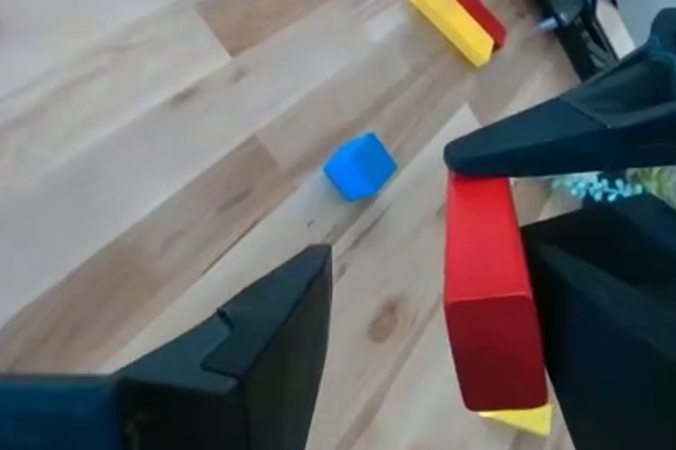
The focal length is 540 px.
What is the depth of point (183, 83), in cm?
31.3
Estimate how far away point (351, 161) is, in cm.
34.8
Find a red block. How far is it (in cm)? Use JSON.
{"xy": [490, 308], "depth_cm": 8.8}
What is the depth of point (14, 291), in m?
0.24
